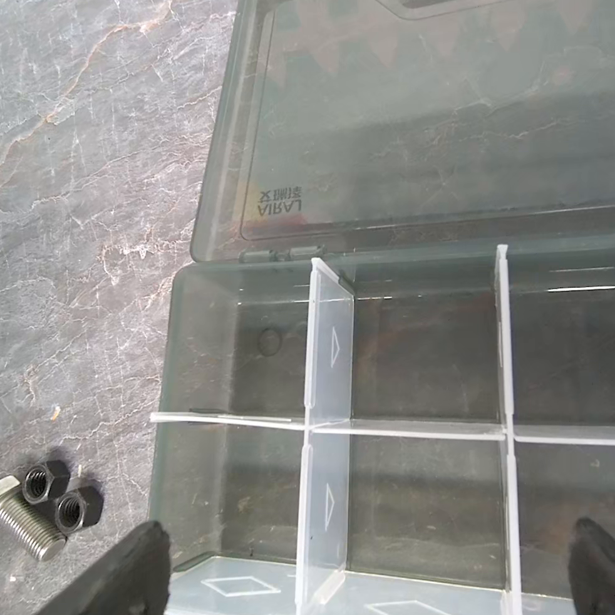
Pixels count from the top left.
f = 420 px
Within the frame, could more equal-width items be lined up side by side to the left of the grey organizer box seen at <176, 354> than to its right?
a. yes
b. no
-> b
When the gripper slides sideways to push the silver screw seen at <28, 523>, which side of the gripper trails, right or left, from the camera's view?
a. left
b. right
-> b
